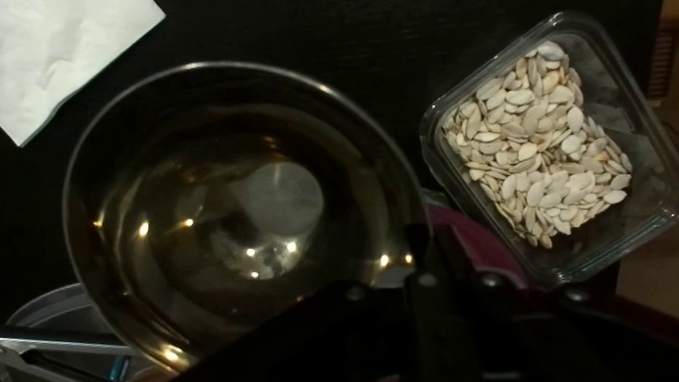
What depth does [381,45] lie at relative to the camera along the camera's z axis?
40.9 cm

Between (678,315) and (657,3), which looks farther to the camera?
(678,315)

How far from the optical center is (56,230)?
1.492ft

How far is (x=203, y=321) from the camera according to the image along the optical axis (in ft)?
0.654

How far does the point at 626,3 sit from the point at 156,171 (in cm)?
38.2

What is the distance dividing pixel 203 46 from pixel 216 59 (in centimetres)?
1.4

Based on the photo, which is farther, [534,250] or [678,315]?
[678,315]

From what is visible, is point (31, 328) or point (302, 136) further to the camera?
point (31, 328)

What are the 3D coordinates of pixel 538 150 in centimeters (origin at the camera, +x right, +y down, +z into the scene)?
(15.6, -3.2, 41.0)

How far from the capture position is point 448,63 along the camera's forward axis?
414mm

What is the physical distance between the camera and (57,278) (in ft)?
1.546

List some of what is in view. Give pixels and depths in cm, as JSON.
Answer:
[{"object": "pink lid", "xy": [476, 237], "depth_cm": 29.5}, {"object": "white napkin", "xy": [18, 30], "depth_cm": 39.7}, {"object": "shiny metal bowl", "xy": [285, 199], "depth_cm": 20.8}]

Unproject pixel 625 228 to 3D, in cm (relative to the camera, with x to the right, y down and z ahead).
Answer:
(23.0, 3.0, 42.0)

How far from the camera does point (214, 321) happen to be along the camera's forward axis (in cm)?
20.0

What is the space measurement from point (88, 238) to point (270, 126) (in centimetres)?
7.6

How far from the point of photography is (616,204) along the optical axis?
0.425m

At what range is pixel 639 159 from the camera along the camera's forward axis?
1.314ft

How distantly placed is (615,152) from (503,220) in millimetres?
101
